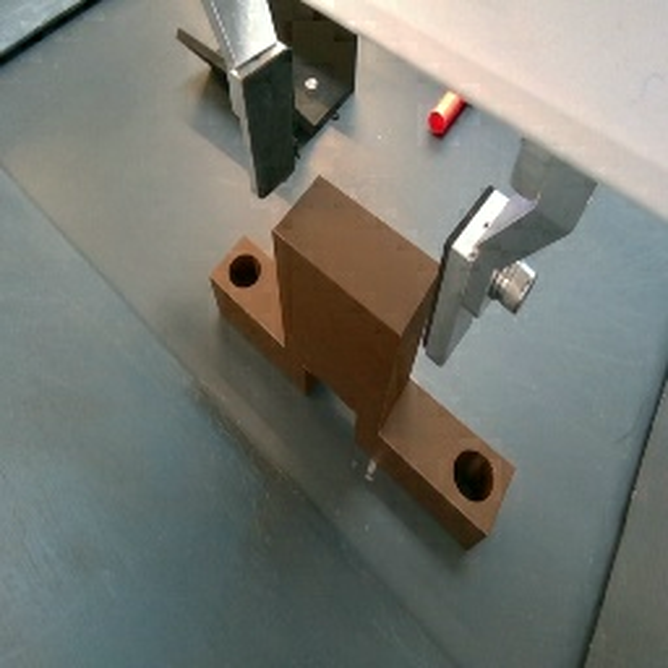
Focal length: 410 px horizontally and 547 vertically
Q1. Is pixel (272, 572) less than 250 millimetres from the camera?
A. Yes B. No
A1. A

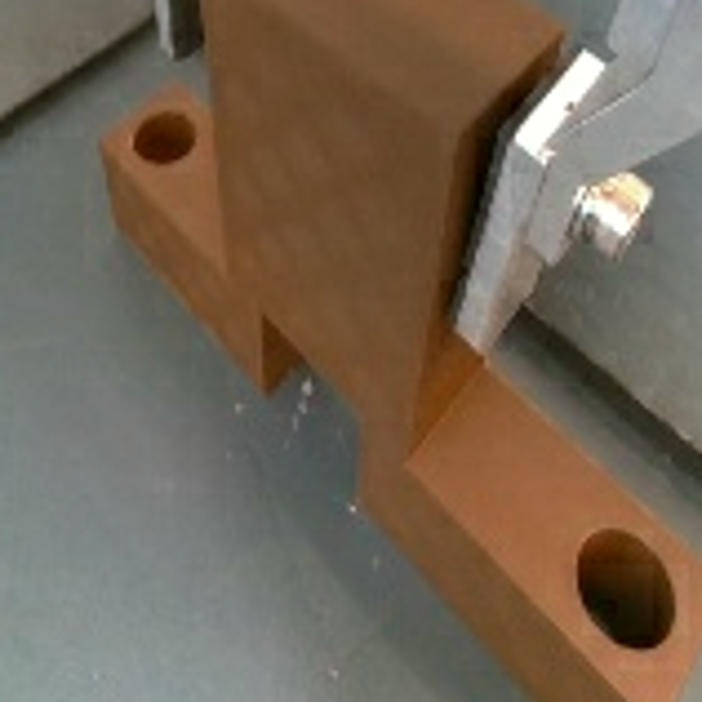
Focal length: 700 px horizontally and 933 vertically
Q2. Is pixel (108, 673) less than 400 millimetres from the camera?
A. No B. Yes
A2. B

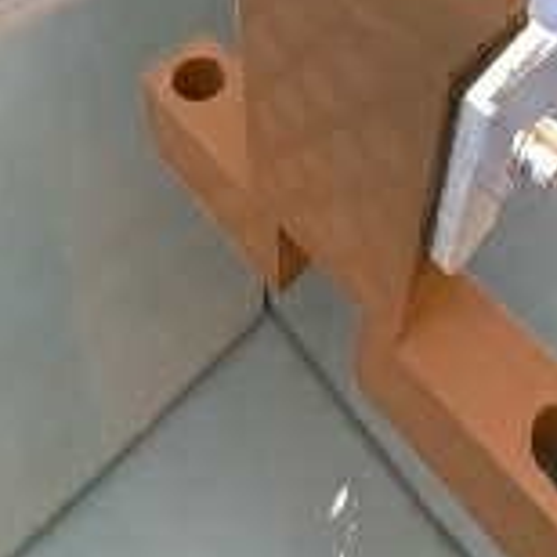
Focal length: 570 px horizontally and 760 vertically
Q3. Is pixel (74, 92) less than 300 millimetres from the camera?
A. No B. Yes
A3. A

